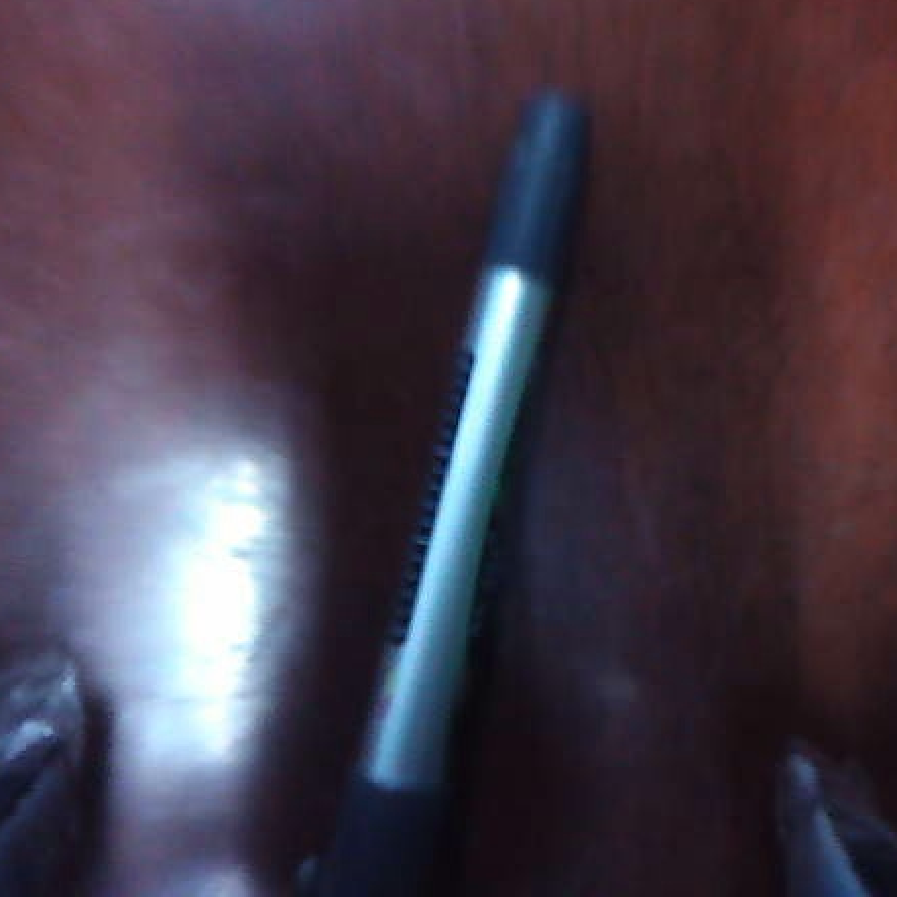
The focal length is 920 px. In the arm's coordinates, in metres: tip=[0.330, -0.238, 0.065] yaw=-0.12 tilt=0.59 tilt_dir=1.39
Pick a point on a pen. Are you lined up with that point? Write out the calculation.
Pen: pixel (468, 511)
Going straight down, the gripper lands at: (426, 776)
Gap right in the image ≈ 0.004 m
Gap up in the image ≈ 0.027 m
Image right, in the arm's axes = (cos(yaw), sin(yaw)) = (cos(-0.12), sin(-0.12)) = (0.993, -0.120)
Image up, in the arm's axes = (-sin(yaw), cos(yaw)) = (0.120, 0.993)
Move = gap right · image right + gap up · image up = 0.004 · (0.993, -0.120) + 0.027 · (0.120, 0.993) = (0.007, 0.026) m
Goal = tip + move = (0.330, -0.238) + (0.007, 0.026) = (0.337, -0.212) m
Length of the move = √(0.007² + 0.026²) = 0.027 m
Lined up (within 0.02 m)? 0.027 ≥ 0.02, so no
